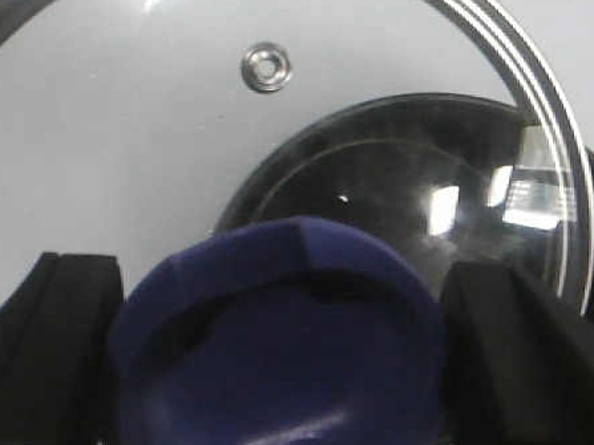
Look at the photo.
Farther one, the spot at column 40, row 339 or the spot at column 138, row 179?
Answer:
The spot at column 138, row 179 is deeper.
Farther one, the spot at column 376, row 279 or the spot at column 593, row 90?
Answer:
The spot at column 593, row 90 is deeper.
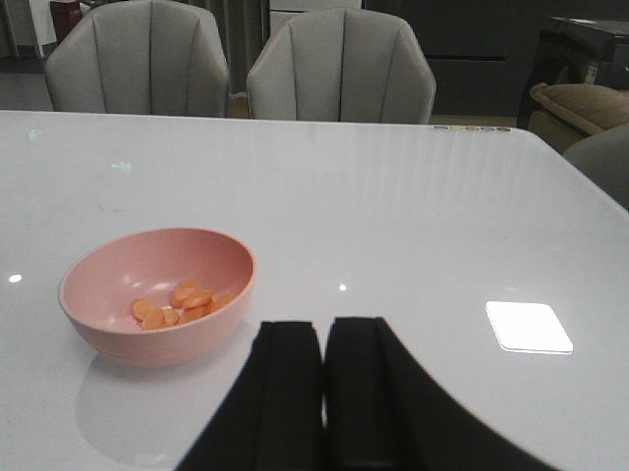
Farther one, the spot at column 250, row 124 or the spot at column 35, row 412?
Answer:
The spot at column 250, row 124 is deeper.
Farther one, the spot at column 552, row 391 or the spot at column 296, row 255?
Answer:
The spot at column 296, row 255 is deeper.
